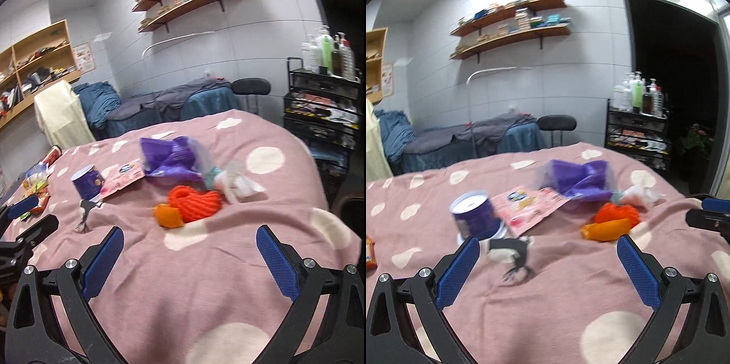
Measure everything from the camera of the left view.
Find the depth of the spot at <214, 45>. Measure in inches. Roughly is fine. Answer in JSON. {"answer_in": 43}
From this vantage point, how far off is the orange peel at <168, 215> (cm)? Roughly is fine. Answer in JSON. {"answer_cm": 24}
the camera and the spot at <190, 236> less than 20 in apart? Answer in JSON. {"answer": true}
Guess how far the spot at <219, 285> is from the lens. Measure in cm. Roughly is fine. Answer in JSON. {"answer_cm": 13}
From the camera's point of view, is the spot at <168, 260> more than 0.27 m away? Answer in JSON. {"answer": false}
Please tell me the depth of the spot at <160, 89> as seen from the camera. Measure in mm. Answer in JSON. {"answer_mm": 1919}
